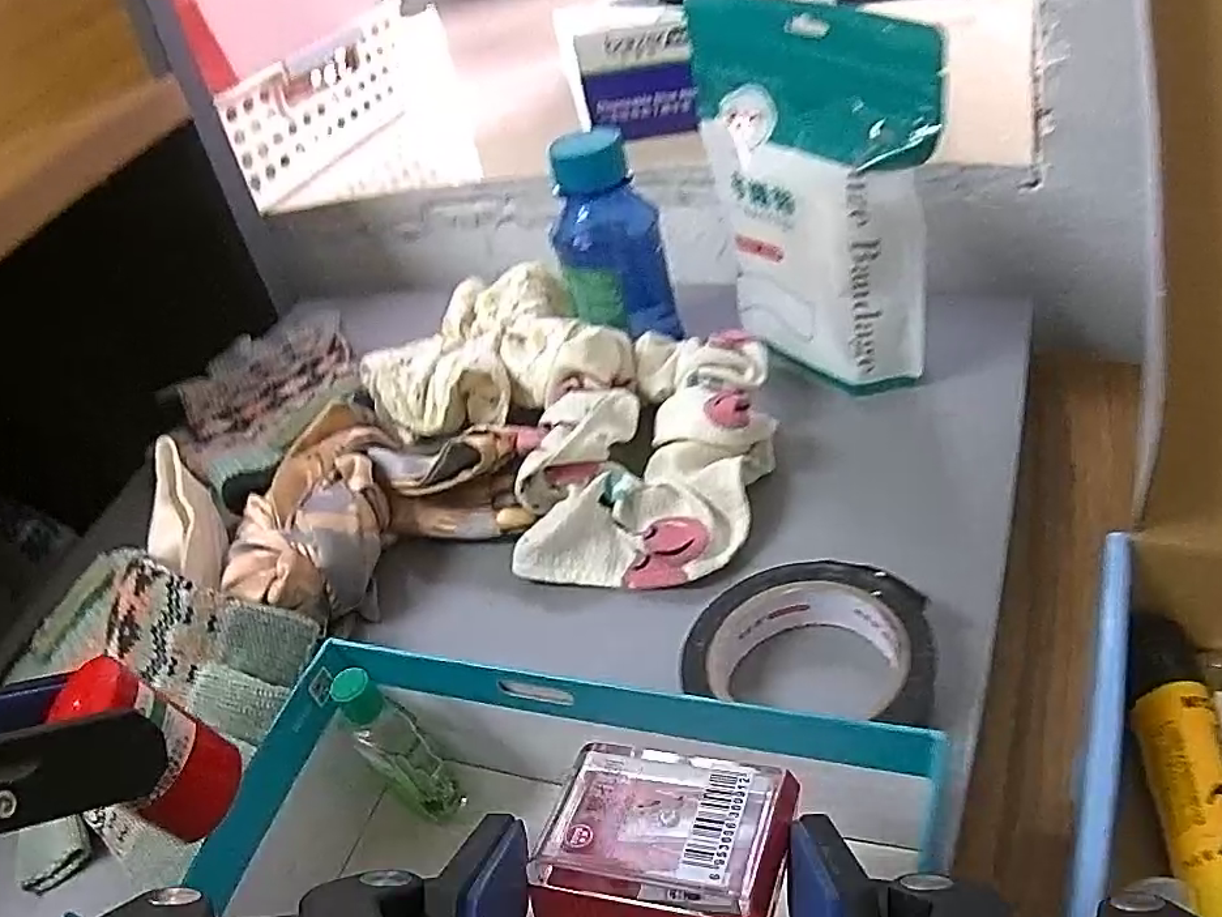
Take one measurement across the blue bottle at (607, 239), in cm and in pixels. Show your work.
Real size ≈ 4.1 cm
Edge pixels: (556, 250), (659, 228)
Size in pixels = √((659 - 556)² + (250 - 228)²) = 105 px
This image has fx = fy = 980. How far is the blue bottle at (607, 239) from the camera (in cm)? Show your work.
Distance = focal length · real size / size in pixels = 980 · 4.1 / 105 = 38.3 cm
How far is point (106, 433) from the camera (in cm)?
46.2
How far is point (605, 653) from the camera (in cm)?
29.6
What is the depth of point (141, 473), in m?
0.440
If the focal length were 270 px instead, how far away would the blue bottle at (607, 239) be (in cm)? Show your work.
Distance = focal length · real size / size in pixels = 270 · 4.1 / 105 = 10.5 cm
